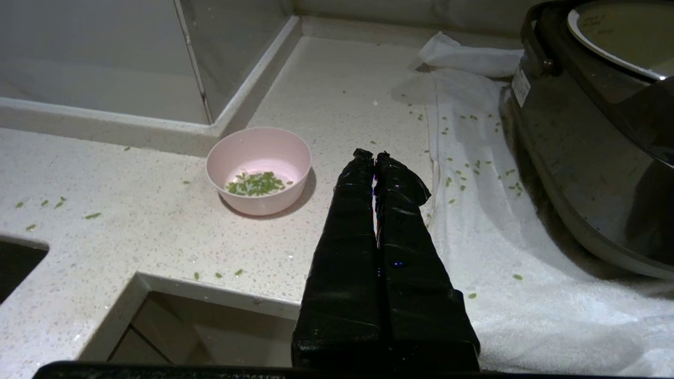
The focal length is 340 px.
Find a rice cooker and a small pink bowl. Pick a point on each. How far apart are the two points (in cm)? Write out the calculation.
Rice cooker: pixel (593, 82), depth ≈ 30.7 cm
Small pink bowl: pixel (256, 150), depth ≈ 44.2 cm
Difference across the image ≈ 33.9 cm
Depth difference = 44.2 - 30.7 = 13.5 cm
Distance = sqrt(difference across the image^2 + depth difference^2) = sqrt(33.9^2 + 13.5^2) = 36.5 cm
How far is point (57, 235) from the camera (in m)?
0.369
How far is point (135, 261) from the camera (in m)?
0.352
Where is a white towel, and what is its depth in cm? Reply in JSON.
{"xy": [572, 316], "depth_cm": 32.1}
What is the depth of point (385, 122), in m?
0.533
